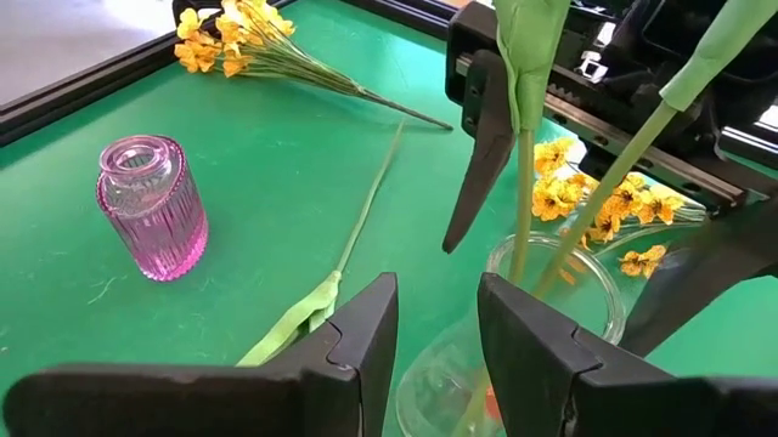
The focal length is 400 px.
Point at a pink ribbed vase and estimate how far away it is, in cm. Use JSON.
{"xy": [150, 202], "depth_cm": 21.9}
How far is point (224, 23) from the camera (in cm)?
38.3
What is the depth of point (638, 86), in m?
0.151
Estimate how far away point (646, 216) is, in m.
0.298
